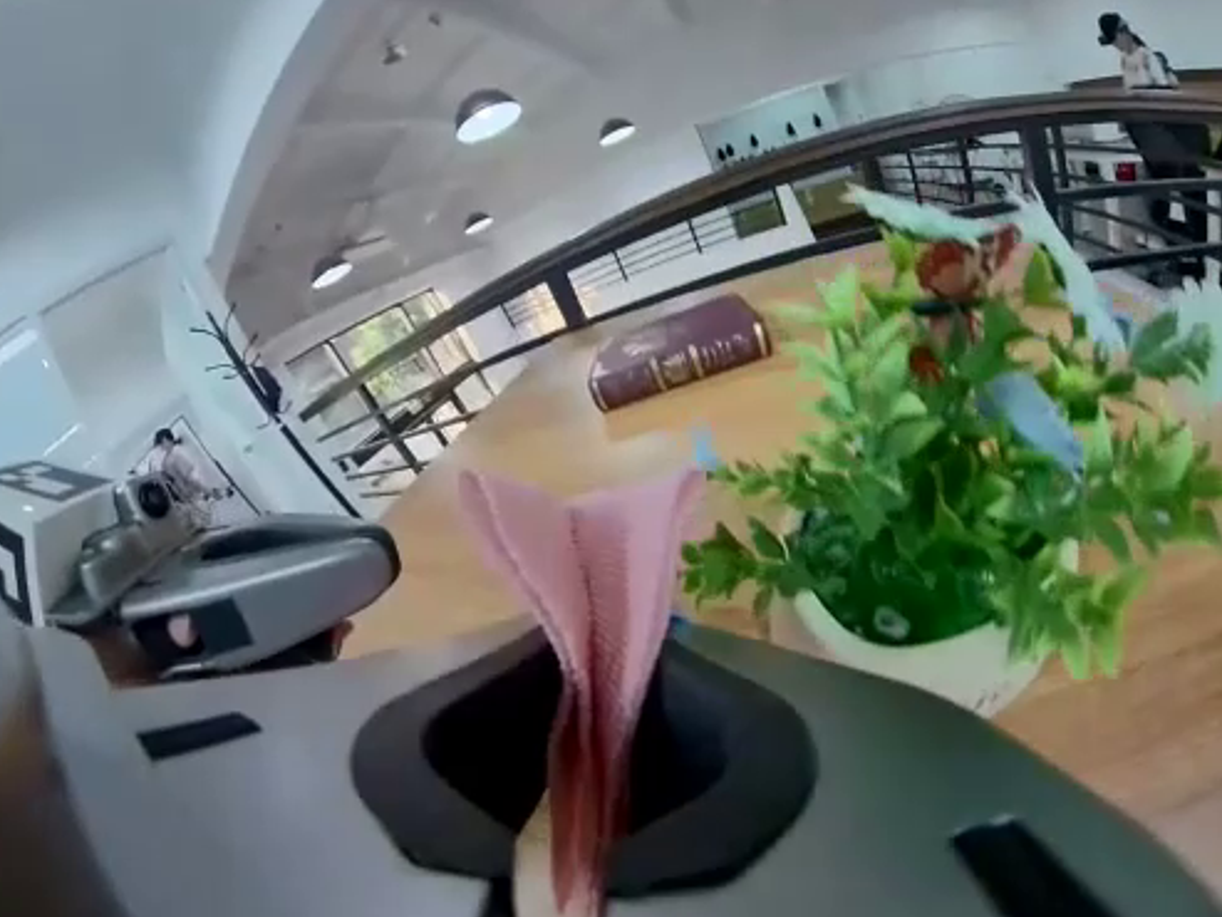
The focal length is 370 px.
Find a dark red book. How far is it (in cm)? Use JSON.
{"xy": [722, 333], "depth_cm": 41.3}
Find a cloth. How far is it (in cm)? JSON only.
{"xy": [588, 588], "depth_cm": 9.2}
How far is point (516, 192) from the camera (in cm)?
518.6
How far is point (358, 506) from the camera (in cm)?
214.5
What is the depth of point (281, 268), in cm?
360.7
